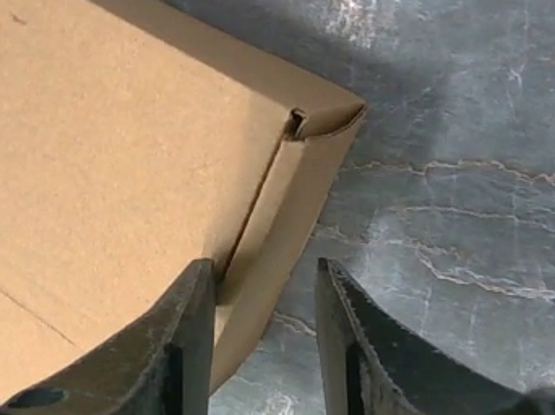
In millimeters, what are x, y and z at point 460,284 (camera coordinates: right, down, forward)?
(51, 21, 177)

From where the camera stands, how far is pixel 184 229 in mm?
151

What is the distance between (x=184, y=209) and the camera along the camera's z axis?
0.150m

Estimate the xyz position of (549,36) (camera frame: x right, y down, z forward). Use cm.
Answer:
(6.5, -4.1, 15.1)

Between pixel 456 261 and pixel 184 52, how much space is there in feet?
0.307

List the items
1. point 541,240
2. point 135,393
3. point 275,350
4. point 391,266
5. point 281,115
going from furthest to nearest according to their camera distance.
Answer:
point 275,350 > point 391,266 > point 541,240 > point 281,115 > point 135,393

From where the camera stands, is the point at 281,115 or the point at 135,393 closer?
the point at 135,393

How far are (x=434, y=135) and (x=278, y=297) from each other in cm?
6.8

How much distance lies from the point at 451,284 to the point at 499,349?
0.022 m

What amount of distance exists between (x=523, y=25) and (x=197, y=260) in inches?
3.81

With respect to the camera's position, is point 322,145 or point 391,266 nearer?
point 322,145

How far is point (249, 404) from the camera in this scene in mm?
223

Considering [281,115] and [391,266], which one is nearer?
[281,115]

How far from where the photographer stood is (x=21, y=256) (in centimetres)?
17.6

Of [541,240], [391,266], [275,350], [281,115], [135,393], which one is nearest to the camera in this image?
[135,393]

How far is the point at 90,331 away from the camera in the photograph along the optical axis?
17.3 centimetres

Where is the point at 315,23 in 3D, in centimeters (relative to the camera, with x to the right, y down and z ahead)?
(1.1, -5.2, 17.7)

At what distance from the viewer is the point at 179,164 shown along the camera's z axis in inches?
5.78

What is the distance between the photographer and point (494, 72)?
0.159 metres

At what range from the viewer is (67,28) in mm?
149

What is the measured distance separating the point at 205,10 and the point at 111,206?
7.1cm

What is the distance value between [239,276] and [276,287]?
0.035m

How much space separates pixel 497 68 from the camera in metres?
0.159
